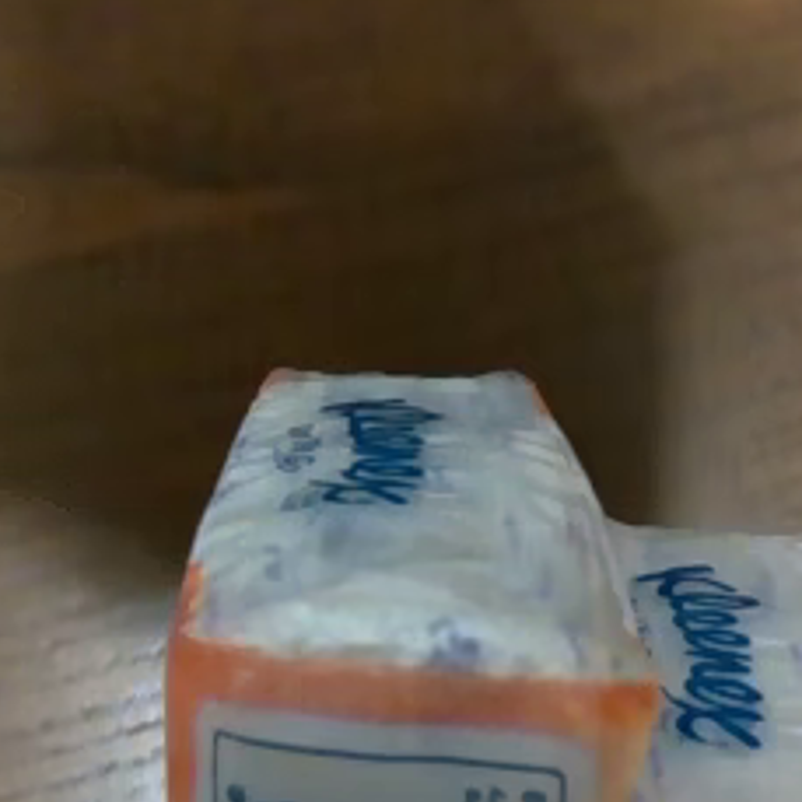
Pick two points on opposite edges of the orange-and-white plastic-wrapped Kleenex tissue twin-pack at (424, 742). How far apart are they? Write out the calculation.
Actual size ≈ 2.5 cm
Endpoints: (169, 742), (646, 742)
Apparent size = 646 - 169 = 477 px
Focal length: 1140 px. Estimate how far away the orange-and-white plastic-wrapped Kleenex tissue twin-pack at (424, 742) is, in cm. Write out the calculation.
Depth = focal length · actual size / apparent size = 1140 · 2.5 / 477 = 6.0 cm
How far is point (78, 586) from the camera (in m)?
0.121
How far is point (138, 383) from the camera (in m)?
0.116
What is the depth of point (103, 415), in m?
0.117
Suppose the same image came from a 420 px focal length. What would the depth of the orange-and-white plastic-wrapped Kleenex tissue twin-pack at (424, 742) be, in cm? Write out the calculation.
Depth = focal length · actual size / apparent size = 420 · 2.5 / 477 = 2.2 cm
